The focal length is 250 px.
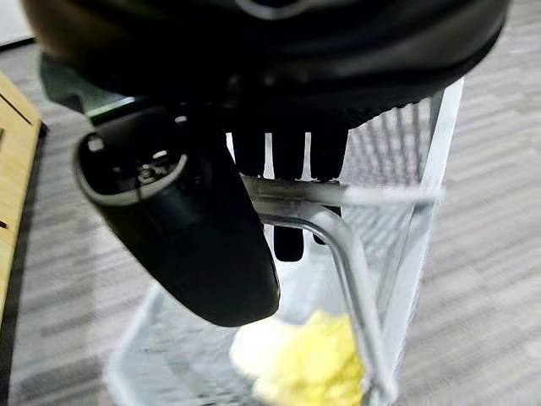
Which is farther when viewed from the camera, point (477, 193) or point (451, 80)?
point (477, 193)

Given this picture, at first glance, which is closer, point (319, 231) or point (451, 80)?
point (451, 80)

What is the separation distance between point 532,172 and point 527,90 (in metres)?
0.443

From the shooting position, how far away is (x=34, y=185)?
90.6cm

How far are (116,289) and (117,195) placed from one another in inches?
30.15

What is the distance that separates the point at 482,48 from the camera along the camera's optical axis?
59 millimetres

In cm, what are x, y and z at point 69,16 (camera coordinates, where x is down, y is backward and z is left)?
(-3.1, -4.0, 3.2)

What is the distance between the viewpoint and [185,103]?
5.3 cm

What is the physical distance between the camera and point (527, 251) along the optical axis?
634 mm

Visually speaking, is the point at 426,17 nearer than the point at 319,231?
Yes

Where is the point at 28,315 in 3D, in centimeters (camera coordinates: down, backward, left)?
(26.9, -66.0, 62.1)

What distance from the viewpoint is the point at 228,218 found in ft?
0.201

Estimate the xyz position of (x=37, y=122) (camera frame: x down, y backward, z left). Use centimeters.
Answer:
(-32.5, -93.3, 84.1)

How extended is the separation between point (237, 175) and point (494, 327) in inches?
29.29

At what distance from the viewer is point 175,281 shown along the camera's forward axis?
0.210ft

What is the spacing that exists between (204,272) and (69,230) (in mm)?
949

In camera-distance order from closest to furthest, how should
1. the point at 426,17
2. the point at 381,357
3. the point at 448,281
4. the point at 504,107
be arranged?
the point at 426,17, the point at 381,357, the point at 448,281, the point at 504,107

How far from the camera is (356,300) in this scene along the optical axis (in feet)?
0.405

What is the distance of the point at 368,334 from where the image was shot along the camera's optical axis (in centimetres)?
13.8

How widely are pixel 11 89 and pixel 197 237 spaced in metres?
1.240

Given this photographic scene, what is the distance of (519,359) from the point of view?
0.514 meters

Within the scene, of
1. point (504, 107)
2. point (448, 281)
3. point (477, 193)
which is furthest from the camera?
point (504, 107)

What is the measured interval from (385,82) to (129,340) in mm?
306
